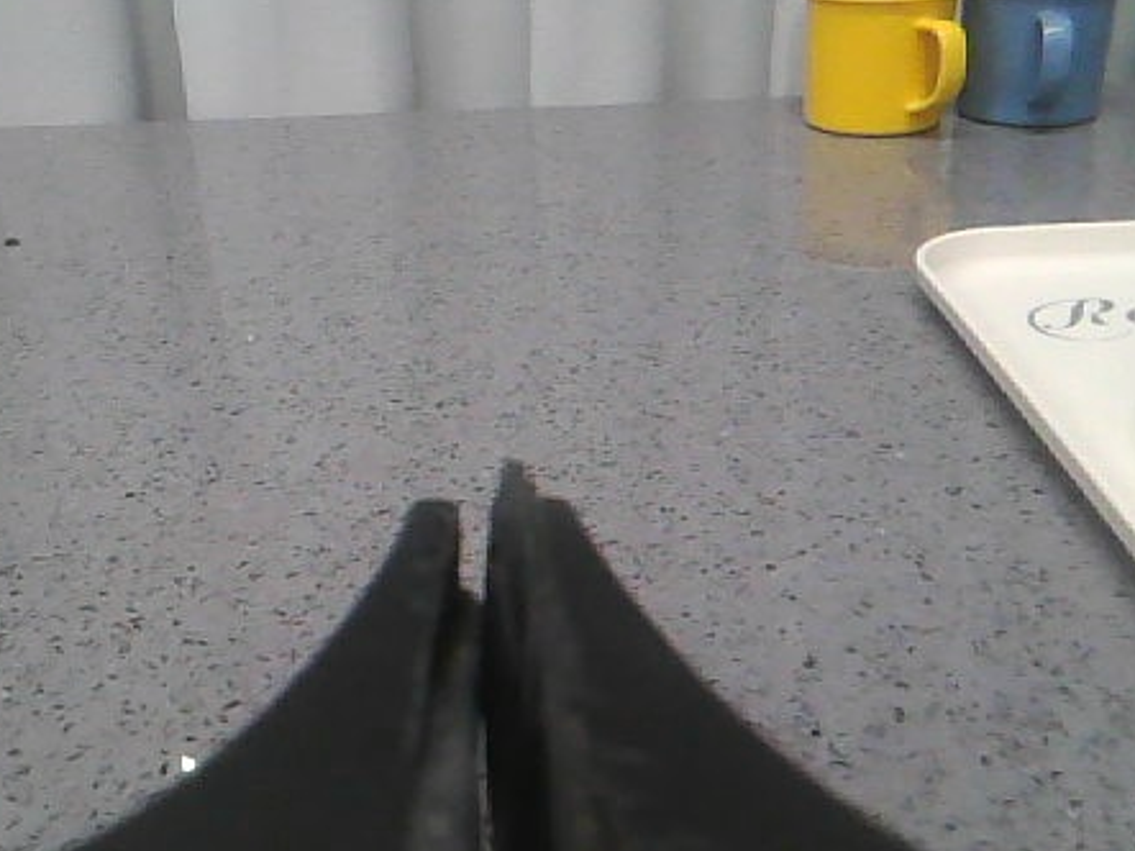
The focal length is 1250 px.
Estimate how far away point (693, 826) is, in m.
0.07
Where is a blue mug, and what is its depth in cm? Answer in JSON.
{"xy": [1038, 24], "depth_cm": 58.7}
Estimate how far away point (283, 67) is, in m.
0.71
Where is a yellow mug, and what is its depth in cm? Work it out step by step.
Location: (885, 37)
Edges: (808, 55), (964, 55)
Size in pixels = 964 − 808 = 156 px
Physical size ≈ 7.6 cm
Distance = focal length × physical size / size in pixels = 1250 × 7.6 / 156 = 60.9 cm
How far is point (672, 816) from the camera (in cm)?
6.7
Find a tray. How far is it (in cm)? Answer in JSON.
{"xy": [1067, 308], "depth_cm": 39.8}
